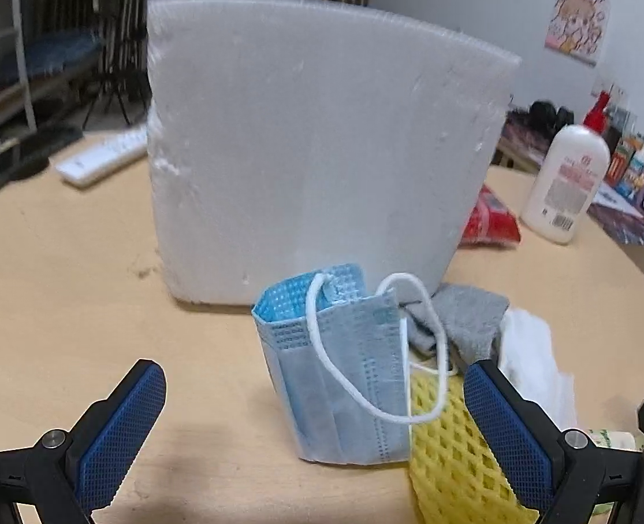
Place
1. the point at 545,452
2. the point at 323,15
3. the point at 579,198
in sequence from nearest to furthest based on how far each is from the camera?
the point at 545,452
the point at 323,15
the point at 579,198

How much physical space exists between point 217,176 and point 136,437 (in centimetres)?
11.1

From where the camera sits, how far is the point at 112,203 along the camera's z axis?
268 mm

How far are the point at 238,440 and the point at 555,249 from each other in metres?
0.402

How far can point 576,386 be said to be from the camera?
0.207 m

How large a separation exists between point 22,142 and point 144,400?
43.1 centimetres

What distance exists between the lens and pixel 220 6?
10.5 cm

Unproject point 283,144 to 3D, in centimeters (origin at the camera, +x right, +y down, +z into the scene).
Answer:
(-1.6, -5.0, 14.5)

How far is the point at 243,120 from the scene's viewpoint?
0.136 meters

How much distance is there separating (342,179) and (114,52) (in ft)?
12.041

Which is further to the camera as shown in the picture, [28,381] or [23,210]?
[23,210]

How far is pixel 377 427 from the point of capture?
0.414ft

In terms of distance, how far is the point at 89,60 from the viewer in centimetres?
220.6

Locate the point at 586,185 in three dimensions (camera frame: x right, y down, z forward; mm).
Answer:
(307, -87, 321)

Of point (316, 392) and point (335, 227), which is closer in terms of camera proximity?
point (316, 392)

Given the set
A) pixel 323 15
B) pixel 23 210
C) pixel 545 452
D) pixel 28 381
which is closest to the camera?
pixel 545 452

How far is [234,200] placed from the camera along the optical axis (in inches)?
6.25

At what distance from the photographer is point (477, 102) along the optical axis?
0.145m

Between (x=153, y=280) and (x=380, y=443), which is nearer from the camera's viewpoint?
(x=380, y=443)

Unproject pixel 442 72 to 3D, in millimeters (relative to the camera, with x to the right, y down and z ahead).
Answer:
(53, -82, 134)

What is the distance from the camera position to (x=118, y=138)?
1.072 feet

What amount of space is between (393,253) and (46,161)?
0.383 metres

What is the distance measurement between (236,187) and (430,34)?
11.0 cm
